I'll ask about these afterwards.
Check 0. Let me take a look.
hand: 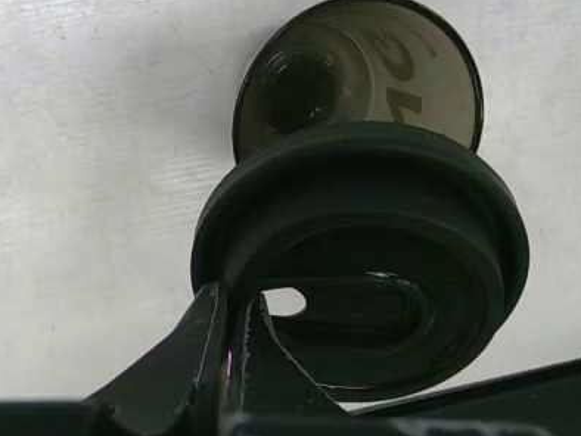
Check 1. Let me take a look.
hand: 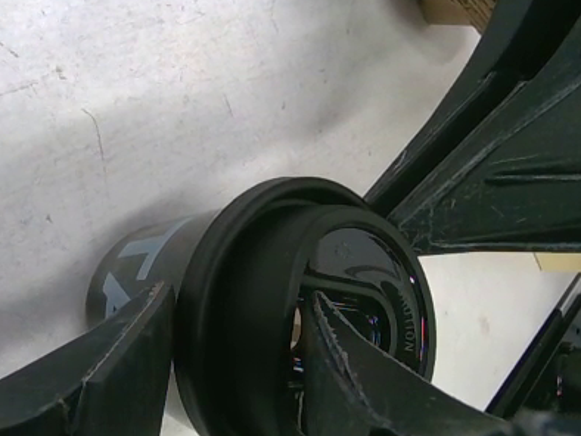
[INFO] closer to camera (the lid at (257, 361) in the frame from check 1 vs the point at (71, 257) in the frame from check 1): The lid at (257, 361) in the frame from check 1.
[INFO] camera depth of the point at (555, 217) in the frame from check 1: 0.188 m.
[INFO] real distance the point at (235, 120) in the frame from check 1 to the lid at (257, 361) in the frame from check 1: 0.156 m.
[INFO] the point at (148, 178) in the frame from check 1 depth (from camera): 0.231 m.
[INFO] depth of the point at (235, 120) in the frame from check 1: 0.266 m.
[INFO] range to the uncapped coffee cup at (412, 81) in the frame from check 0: 0.225 m.
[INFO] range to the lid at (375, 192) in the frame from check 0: 0.128 m.
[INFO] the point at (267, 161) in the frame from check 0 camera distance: 0.133 m.
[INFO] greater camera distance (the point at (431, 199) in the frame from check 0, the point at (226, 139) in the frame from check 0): The point at (226, 139) in the frame from check 0.
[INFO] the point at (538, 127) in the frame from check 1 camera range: 0.177 m.
